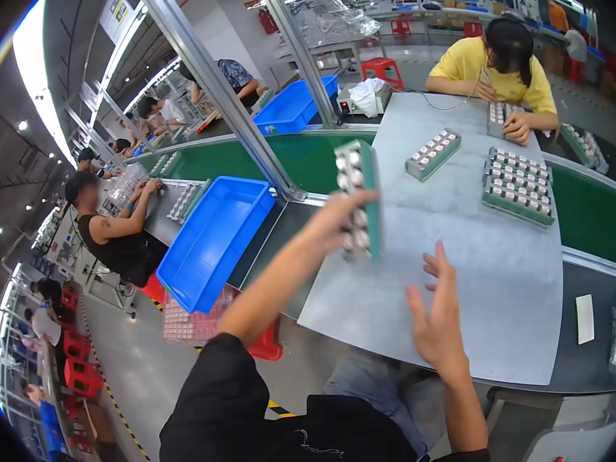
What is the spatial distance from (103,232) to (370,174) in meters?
1.322

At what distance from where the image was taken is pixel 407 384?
54.9cm

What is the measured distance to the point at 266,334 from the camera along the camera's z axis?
3.592ft

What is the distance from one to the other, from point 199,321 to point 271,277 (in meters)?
0.756

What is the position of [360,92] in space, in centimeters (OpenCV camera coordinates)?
(18.7, -50.9, 74.8)

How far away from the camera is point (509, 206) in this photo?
0.382 meters

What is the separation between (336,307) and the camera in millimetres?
456

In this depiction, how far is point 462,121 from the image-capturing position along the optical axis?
0.587m

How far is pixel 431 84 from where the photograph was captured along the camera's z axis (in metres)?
0.734

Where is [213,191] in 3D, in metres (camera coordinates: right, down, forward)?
(-0.356, -0.150, 0.836)

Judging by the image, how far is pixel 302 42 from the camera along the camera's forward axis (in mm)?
568

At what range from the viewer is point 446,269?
266mm

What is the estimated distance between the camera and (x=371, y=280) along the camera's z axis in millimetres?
458

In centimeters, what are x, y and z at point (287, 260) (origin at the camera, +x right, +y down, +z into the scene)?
(-3.1, 4.4, 34.8)

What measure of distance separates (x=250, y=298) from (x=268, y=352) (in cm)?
99.5

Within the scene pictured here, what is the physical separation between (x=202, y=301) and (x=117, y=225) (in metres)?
0.831

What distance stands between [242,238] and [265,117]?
2.171 ft

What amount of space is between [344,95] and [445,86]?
1.360ft
